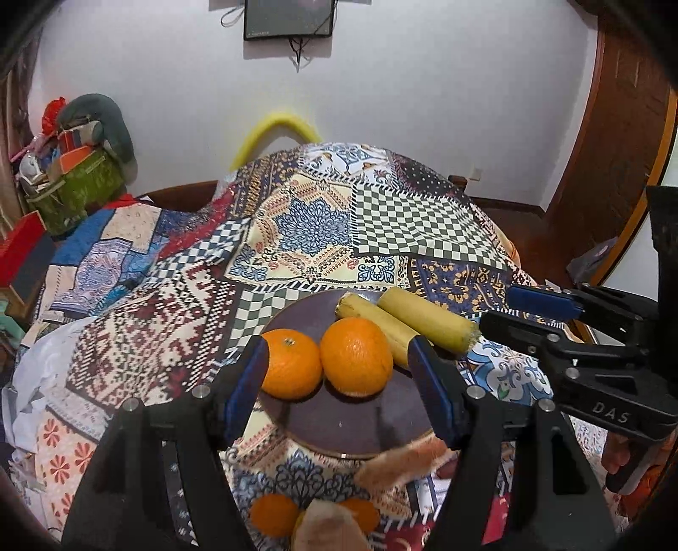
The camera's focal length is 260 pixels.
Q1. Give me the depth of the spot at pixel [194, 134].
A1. roughly 42.2 inches

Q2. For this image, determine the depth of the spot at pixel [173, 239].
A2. roughly 17.7 inches

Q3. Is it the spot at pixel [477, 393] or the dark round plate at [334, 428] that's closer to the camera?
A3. the spot at pixel [477, 393]

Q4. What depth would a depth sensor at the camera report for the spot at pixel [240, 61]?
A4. roughly 33.7 inches

